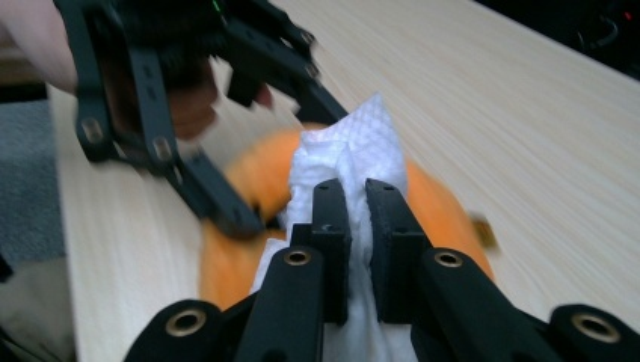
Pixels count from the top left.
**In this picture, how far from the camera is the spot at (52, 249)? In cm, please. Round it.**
91 cm

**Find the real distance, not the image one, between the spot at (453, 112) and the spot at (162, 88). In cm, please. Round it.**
28 cm

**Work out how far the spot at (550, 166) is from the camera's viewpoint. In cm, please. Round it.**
29 cm

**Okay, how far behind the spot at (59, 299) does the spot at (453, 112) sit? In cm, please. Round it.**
7 cm

